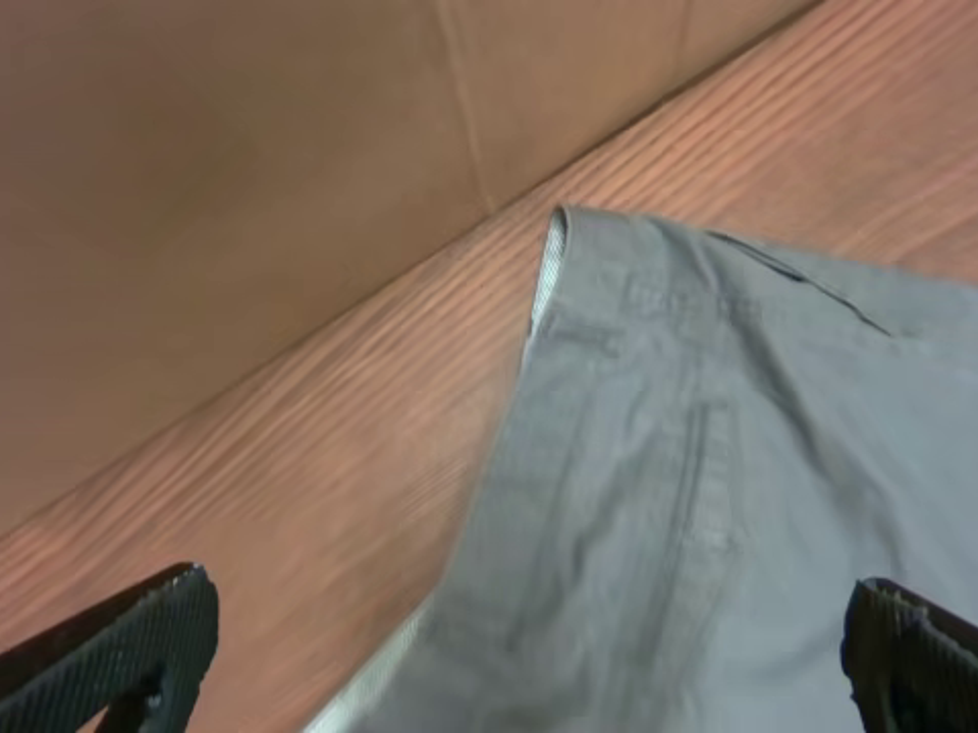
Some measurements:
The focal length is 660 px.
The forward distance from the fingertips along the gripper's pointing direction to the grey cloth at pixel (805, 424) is 22 cm.
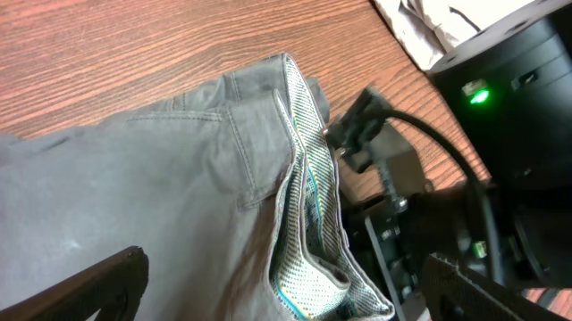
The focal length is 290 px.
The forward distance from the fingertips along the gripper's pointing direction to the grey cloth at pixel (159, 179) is 14 cm.
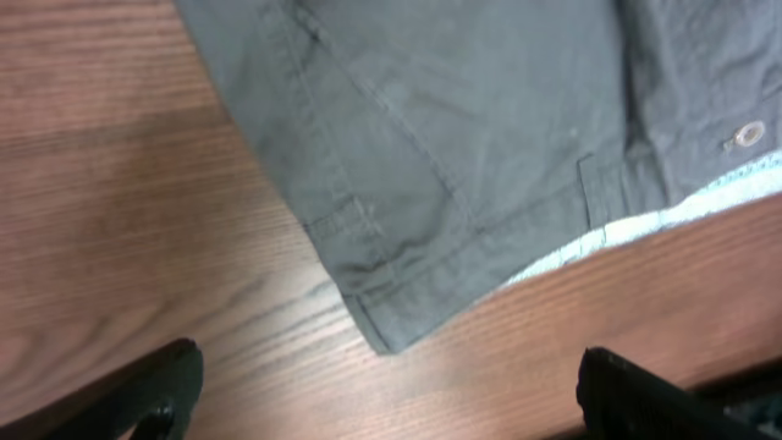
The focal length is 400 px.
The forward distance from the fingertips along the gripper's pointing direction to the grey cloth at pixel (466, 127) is 14 cm.
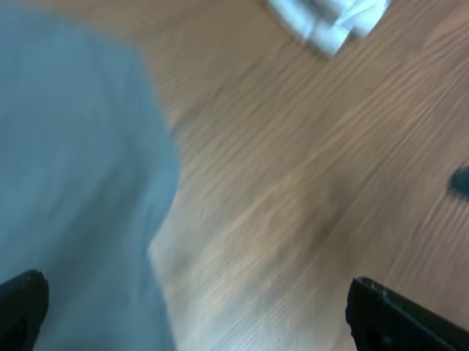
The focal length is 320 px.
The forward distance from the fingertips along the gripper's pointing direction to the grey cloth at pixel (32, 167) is 18 cm.
